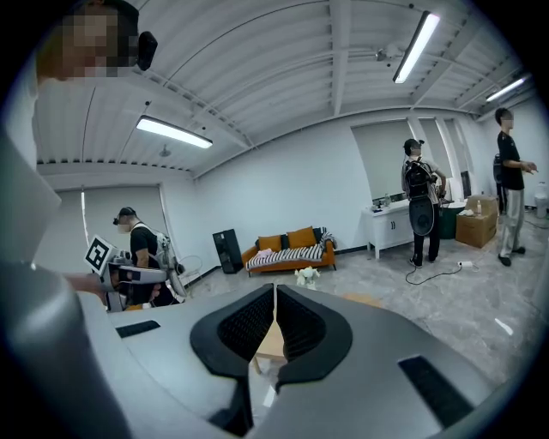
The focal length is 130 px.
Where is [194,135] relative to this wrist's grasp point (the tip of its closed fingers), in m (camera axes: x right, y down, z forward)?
(-1.108, -1.255, 1.286)

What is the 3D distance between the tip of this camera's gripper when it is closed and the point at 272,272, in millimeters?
2599

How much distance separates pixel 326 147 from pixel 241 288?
3.138 meters

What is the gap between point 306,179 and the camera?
2.432m

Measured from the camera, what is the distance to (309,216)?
253.0 centimetres

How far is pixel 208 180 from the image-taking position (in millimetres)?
3135

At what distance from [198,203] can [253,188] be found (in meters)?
1.735

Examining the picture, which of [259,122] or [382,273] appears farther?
[259,122]

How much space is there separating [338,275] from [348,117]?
2.984 metres

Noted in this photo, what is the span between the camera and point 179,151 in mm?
2038

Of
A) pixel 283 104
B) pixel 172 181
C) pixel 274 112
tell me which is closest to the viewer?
pixel 283 104

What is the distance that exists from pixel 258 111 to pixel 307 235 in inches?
93.10

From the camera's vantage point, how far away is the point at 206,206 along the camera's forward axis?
128.67 inches

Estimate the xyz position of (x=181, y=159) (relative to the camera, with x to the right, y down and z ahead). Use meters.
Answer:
(-2.100, -1.420, 2.326)

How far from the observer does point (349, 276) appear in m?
1.676

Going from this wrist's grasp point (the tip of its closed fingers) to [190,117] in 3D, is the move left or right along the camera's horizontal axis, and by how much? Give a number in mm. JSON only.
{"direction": "left", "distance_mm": 1118}

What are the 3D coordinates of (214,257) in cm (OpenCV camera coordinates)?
(-173.0, 98.9, 340.1)

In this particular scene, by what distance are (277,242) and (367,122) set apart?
3.114 metres

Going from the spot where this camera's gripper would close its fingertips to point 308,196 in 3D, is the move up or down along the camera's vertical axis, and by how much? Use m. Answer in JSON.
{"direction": "up", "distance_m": 0.567}

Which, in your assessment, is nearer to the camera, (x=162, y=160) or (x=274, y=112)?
(x=274, y=112)

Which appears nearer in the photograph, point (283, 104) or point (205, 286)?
point (283, 104)

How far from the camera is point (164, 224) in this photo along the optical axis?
8.054ft

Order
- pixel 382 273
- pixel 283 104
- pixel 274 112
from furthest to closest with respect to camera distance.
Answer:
1. pixel 274 112
2. pixel 283 104
3. pixel 382 273

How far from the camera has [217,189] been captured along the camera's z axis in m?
3.083

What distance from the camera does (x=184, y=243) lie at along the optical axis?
2.724 metres

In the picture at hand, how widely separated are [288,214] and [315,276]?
6.191ft

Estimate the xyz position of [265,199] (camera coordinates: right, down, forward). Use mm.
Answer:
(-225, -506, 2744)
